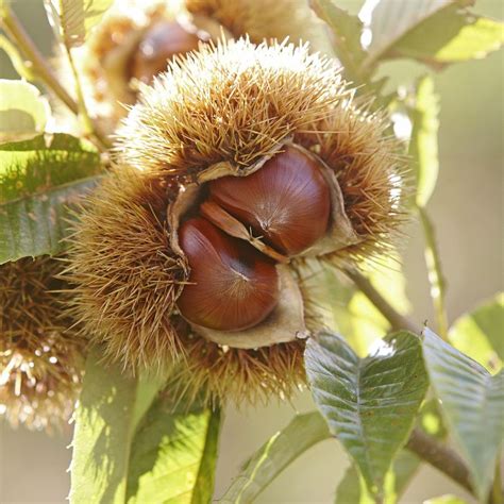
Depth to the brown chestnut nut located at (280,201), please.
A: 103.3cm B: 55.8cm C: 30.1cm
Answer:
C
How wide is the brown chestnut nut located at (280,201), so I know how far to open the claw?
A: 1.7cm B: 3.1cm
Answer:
B
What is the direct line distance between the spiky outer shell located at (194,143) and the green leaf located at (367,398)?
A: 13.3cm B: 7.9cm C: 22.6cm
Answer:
B
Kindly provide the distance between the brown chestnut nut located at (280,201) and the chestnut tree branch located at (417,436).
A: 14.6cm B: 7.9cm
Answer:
B
